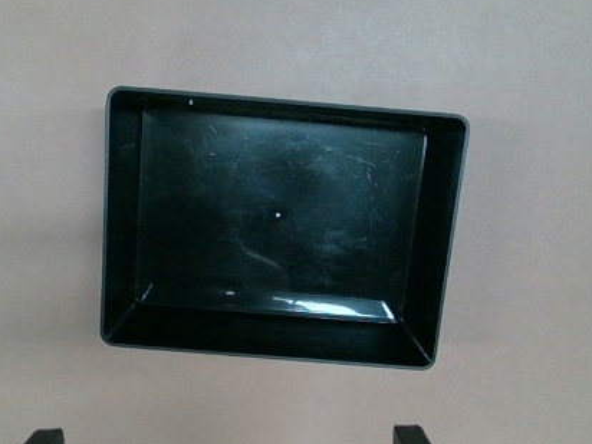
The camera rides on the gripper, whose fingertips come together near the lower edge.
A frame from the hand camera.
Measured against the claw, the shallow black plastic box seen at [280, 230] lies right.
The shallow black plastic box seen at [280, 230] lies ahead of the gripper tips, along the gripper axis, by 44.7cm.
